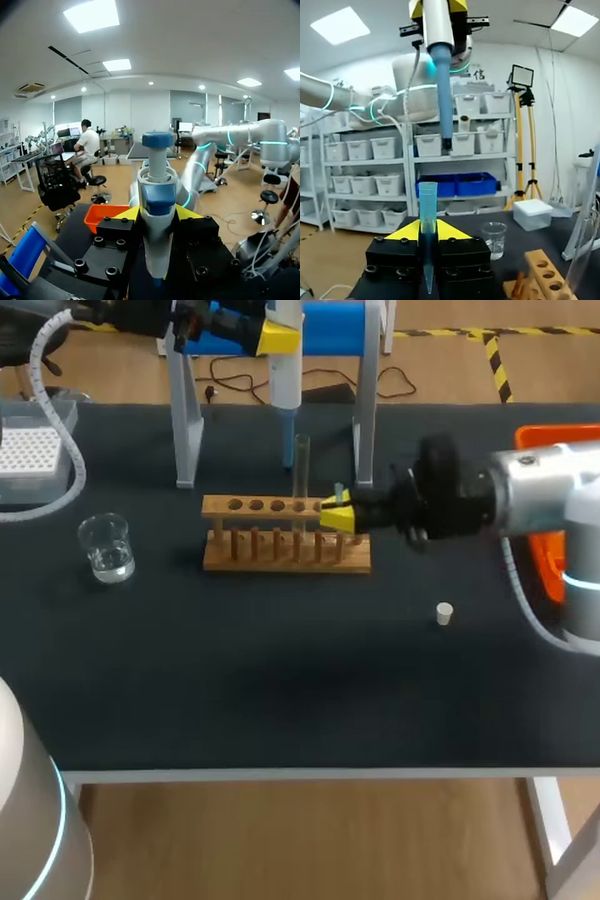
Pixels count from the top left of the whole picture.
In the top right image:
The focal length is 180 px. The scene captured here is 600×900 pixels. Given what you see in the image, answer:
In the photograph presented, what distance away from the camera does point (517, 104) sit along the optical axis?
68.27 inches

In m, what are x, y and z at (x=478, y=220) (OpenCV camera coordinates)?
(0.114, 0.267, 0.636)

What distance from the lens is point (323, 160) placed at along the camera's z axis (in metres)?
1.873

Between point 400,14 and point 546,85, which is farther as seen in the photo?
point 546,85

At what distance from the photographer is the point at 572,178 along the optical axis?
2.354 metres

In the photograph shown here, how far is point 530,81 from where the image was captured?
166.7 centimetres

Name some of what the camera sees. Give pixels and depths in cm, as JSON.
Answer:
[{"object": "pipette", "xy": [437, 36], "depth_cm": 13.0}]

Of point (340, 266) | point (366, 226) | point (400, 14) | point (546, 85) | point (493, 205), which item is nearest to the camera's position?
point (340, 266)

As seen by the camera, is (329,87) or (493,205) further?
(493,205)

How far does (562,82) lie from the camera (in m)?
2.351

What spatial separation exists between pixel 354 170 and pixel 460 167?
60.84 inches

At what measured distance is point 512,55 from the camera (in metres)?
2.357

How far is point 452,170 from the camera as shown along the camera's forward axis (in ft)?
7.811

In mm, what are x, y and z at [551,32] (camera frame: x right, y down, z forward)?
(1537, -1703, 1870)

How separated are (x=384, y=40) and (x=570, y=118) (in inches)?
119.66

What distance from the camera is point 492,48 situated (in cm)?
236.1

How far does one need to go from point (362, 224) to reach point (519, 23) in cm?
332.7

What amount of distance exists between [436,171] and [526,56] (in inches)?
89.29
